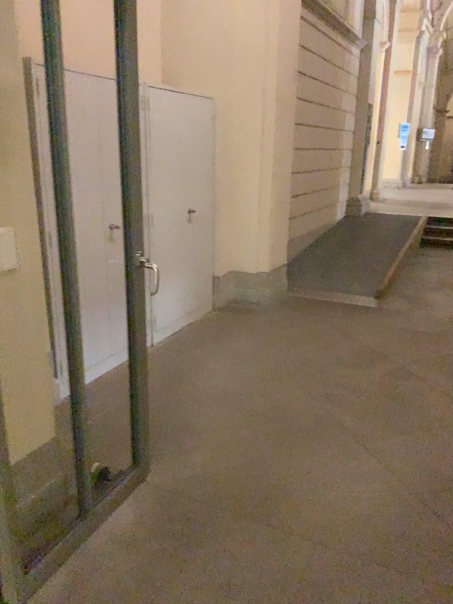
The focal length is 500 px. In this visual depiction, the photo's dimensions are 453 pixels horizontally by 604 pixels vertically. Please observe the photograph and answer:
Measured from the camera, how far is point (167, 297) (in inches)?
158

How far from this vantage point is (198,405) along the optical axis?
3.02m

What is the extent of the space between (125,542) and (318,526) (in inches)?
30.8

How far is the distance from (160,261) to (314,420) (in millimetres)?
1680

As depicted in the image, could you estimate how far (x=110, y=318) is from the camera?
79.2 inches

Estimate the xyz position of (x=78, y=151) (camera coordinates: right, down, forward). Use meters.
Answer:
(-0.50, -0.50, 1.69)

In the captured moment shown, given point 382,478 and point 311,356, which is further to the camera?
point 311,356

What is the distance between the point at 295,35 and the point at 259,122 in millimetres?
842

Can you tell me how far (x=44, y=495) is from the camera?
6.66ft

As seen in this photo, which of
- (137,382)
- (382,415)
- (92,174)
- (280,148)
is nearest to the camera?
(92,174)

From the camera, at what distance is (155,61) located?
14.2 ft

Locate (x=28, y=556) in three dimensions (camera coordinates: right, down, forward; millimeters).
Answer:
(-737, 950, 1869)

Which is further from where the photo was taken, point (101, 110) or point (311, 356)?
point (311, 356)

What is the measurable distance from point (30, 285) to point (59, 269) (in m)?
0.20

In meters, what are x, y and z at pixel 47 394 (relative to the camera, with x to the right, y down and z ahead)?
(-0.71, 0.37, 2.00)

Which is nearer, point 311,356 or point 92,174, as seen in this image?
point 92,174

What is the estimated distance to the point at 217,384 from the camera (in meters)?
3.30

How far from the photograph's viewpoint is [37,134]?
1.76 meters

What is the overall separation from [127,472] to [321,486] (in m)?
0.89

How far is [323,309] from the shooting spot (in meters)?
4.88

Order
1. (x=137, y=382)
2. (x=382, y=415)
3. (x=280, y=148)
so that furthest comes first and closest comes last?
(x=280, y=148) > (x=382, y=415) > (x=137, y=382)

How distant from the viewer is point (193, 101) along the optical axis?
4000 millimetres

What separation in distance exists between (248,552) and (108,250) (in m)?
1.27
